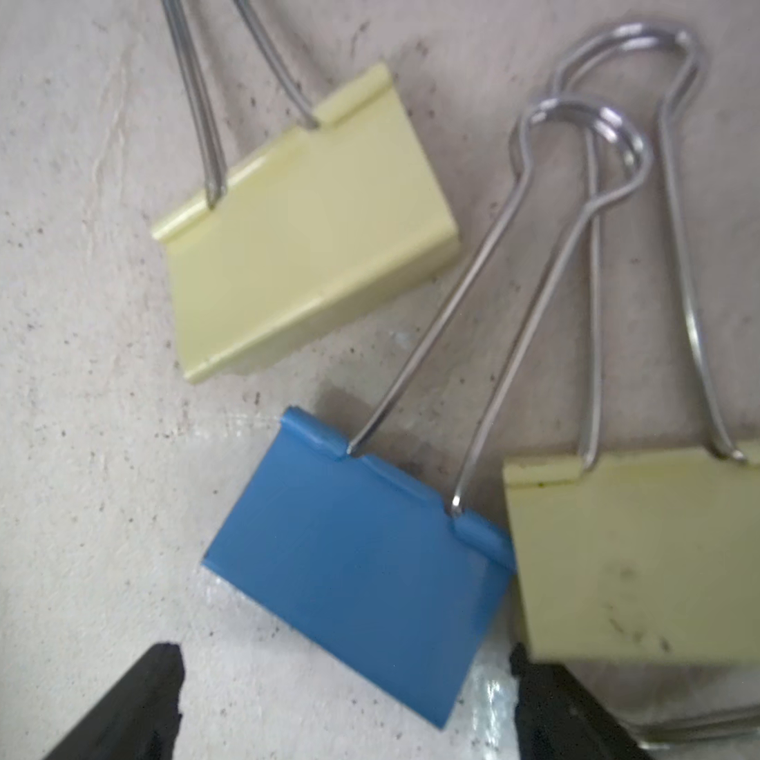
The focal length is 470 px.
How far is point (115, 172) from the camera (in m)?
0.106
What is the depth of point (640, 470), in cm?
8.4
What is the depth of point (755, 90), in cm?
7.5
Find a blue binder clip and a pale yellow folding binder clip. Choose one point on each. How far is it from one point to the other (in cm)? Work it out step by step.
Blue binder clip: pixel (343, 545), depth ≈ 8.9 cm
Pale yellow folding binder clip: pixel (329, 229), depth ≈ 7.9 cm
Gap in the image plane ≈ 5.3 cm
Depth gap = 8.9 - 7.9 = 1.0 cm
Total distance = √(gap in the image plane² + depth gap²) = √(5.3² + 1.0²) = 5.4 cm
